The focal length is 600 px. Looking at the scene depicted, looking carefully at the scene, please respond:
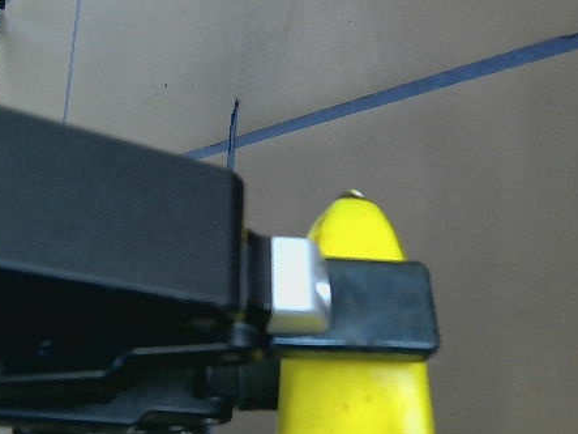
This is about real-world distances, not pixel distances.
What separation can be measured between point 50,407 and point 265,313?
5.5cm

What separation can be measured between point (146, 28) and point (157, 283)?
656 millimetres

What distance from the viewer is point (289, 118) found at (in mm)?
476

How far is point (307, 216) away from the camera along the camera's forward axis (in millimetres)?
441

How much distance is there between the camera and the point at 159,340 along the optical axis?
4.13 inches

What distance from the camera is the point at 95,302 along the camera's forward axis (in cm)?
9.2

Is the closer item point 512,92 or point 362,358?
point 362,358

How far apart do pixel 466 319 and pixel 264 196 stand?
206mm

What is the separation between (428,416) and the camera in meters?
0.125

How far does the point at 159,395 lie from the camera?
0.445 ft

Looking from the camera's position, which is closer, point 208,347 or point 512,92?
point 208,347

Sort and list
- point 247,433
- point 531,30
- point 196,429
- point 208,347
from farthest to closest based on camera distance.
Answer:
point 247,433 → point 531,30 → point 196,429 → point 208,347

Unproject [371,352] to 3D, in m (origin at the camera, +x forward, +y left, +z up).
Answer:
(0.122, -0.017, -0.028)

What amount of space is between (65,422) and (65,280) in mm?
57

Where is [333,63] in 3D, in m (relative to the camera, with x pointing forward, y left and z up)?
(0.447, -0.032, 0.112)

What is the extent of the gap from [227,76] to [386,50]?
18.8 cm

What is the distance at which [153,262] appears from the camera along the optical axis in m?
0.093

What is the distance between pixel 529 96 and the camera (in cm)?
32.6

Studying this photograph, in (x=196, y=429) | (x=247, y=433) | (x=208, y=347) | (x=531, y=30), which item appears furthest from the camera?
(x=247, y=433)

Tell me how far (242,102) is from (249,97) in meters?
0.011

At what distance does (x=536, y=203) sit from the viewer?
12.25 inches

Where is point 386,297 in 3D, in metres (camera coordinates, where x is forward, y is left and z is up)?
(0.128, -0.021, -0.017)

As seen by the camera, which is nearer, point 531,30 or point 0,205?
point 0,205
